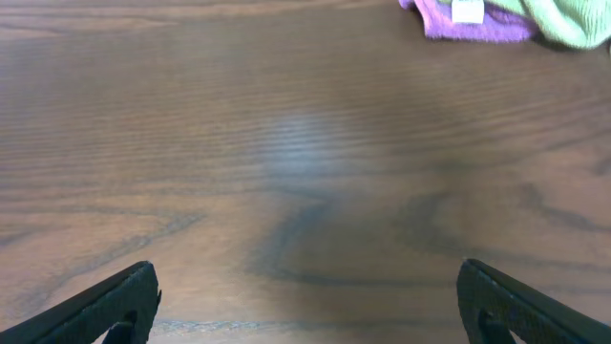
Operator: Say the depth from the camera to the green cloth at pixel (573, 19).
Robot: about 21.3 centimetres
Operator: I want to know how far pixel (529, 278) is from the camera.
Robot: about 17.7 centimetres
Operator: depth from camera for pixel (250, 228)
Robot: about 19.5 centimetres
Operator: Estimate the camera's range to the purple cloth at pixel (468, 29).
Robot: about 24.2 centimetres
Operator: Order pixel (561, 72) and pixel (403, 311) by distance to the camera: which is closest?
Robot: pixel (403, 311)
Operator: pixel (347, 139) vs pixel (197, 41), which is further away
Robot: pixel (197, 41)
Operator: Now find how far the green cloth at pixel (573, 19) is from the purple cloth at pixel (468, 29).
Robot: about 6.4 centimetres
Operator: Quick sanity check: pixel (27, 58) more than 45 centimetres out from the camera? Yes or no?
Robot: no
